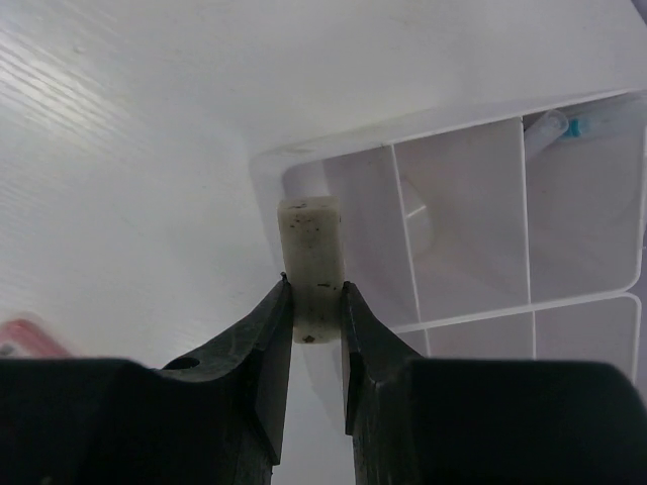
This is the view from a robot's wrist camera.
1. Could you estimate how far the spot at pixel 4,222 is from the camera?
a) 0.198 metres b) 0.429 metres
a)
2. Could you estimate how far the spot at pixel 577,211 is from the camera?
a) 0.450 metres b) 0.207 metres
b)
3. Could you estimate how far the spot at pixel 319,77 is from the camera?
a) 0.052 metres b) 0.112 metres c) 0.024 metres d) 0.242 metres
d)
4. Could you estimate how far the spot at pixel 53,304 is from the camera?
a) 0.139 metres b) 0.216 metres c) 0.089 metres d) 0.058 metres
b)
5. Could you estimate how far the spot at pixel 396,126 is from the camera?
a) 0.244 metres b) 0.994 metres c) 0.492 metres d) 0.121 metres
a)
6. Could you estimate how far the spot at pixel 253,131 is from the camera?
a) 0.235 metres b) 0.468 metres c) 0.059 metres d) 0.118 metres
a)
